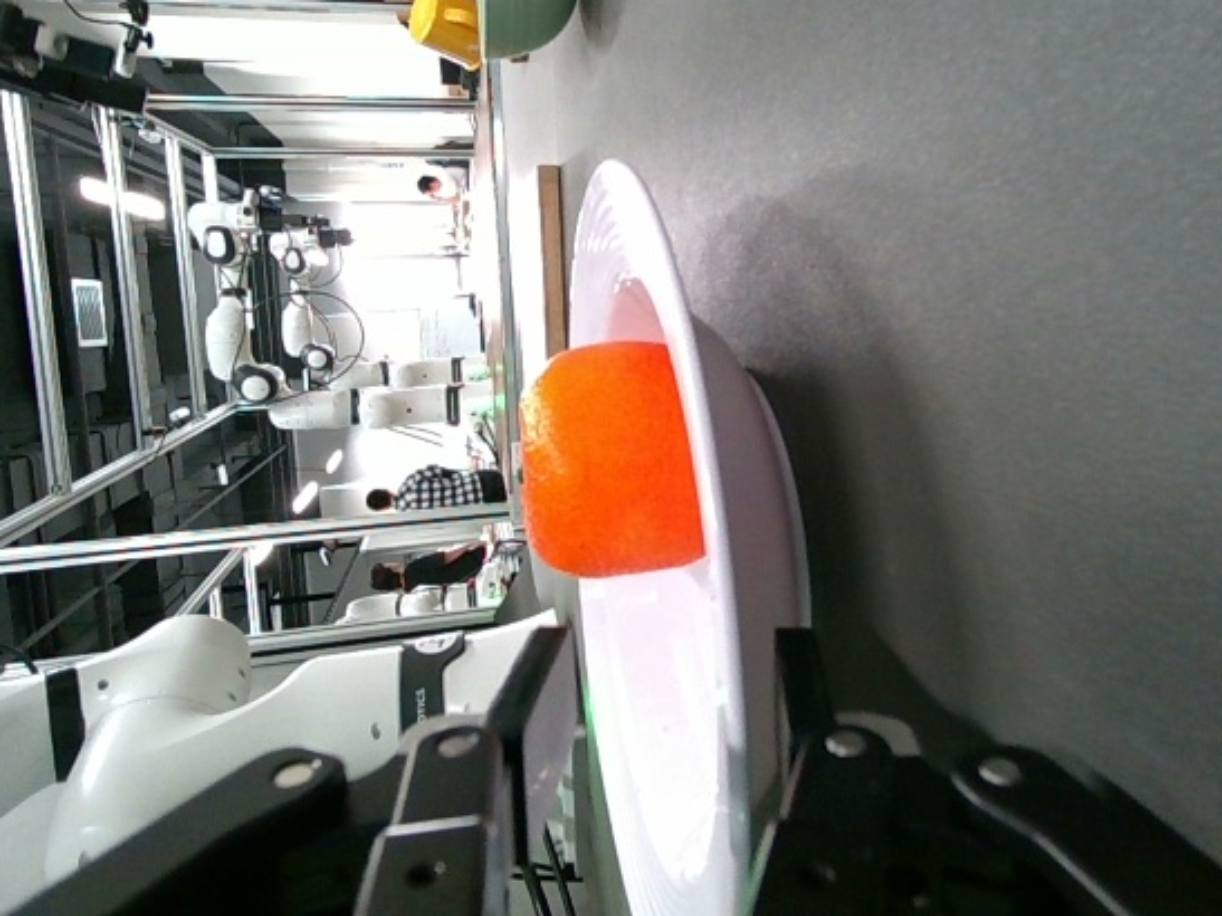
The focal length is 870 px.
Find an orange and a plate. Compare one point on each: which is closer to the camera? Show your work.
Orange: pixel (608, 485), depth ≈ 20.9 cm
Plate: pixel (680, 642), depth ≈ 27.8 cm
Depths: 20.9 < 27.8
Closer: orange
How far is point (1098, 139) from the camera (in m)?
0.102
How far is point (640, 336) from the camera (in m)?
0.266
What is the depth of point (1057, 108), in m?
0.109
